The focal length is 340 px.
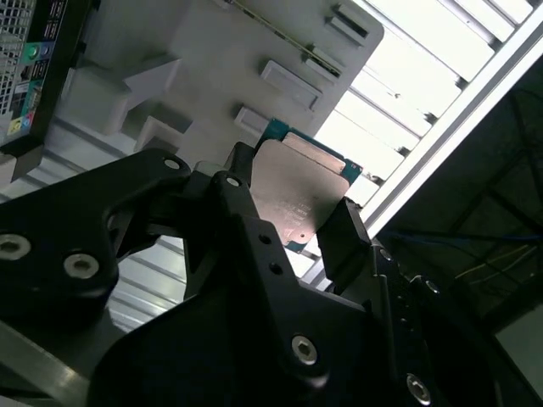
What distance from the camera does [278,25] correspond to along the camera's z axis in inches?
11.19

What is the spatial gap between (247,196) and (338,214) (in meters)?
0.06

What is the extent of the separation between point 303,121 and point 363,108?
0.06 meters

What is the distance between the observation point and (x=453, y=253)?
4.487ft

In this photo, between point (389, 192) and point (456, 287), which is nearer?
point (389, 192)

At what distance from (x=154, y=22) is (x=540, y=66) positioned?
49.01 inches

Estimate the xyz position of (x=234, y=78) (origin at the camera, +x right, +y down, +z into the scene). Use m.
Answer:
(-0.032, -0.112, 0.305)

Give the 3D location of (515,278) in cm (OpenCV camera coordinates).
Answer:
(106.6, 33.4, 144.3)

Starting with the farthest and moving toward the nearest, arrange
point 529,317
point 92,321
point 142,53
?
point 529,317
point 142,53
point 92,321

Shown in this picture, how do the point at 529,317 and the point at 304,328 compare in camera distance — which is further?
the point at 529,317

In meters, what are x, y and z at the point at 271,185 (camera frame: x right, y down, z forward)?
(0.000, -0.007, 0.140)

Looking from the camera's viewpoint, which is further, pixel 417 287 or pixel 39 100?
pixel 39 100

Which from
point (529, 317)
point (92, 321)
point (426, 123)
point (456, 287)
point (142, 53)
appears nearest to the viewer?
point (92, 321)

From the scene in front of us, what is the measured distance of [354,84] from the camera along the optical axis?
313 millimetres

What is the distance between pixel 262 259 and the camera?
77 millimetres

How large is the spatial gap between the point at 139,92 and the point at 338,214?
0.17m

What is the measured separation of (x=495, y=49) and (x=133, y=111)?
1.105 feet

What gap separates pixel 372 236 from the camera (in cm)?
39.0

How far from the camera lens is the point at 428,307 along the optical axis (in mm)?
103

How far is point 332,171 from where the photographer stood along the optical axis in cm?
13.8

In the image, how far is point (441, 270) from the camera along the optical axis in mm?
1416

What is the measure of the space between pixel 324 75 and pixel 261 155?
0.18 meters

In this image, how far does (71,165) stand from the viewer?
353mm
